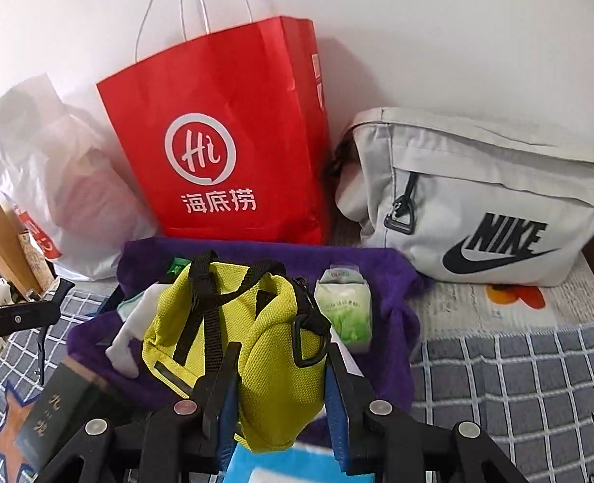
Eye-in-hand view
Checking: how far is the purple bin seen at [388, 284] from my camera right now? Looks like 27.3 centimeters.
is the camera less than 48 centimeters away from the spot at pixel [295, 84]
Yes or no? yes
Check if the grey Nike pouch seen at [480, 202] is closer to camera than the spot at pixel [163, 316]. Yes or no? no
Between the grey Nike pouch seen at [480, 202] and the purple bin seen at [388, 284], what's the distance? Estimated: 12.2 centimeters.
